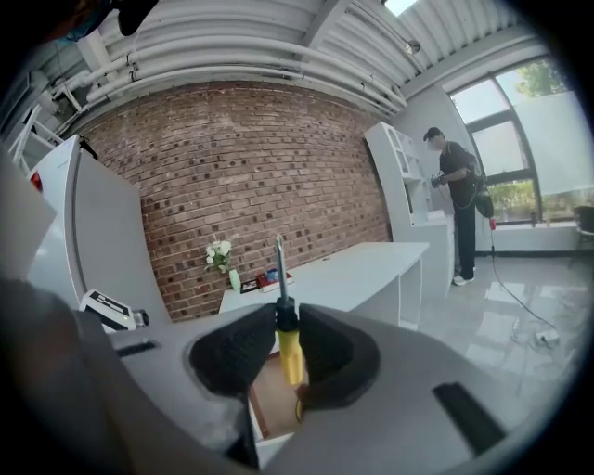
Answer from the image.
Tell me the distance from the camera to point (x=389, y=166).
[1] 66.6cm
[2] 205.9cm
[3] 117.1cm
-> 3
Quick one: point (x=389, y=274) nearer the lens than point (x=262, y=262)?
[1] No
[2] Yes
-> 2
distance from camera to point (x=322, y=290)?
[1] 55.9cm
[2] 33.1cm
-> 1
Depth comparison between point (x=309, y=257) and point (x=323, y=287): which is farther?
[1] point (x=309, y=257)
[2] point (x=323, y=287)
-> 1
What depth would a depth sensor at the camera report for point (x=273, y=120)?
[1] 198.7cm
[2] 95.0cm
-> 2
What's the distance between point (x=322, y=290) and point (x=323, y=287)?
[1] 2.2cm
[2] 3.4cm
-> 2
